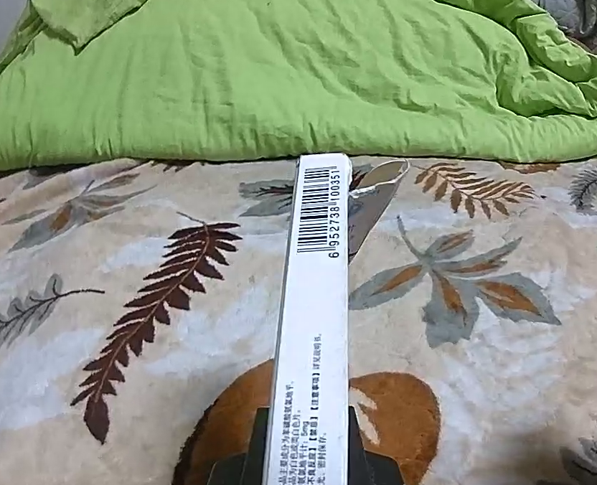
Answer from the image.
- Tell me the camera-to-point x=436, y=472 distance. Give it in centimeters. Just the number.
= 17.2
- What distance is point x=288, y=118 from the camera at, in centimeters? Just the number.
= 53.2
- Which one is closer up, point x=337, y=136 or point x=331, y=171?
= point x=331, y=171
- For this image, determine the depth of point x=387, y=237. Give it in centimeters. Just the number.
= 36.4
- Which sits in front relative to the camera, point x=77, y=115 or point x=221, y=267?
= point x=221, y=267
